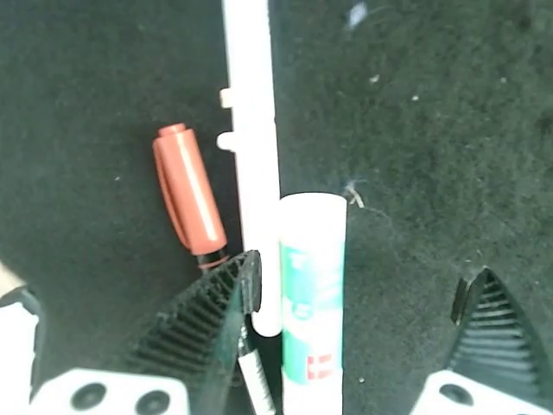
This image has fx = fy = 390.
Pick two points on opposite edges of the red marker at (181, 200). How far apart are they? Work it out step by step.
True size ≈ 2.0 cm
Edges: (165, 205), (212, 191)
Apparent size = √((212 - 165)² + (205 - 191)²) = 49 px
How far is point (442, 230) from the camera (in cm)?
15.0
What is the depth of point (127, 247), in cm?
15.9
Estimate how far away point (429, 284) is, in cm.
15.5
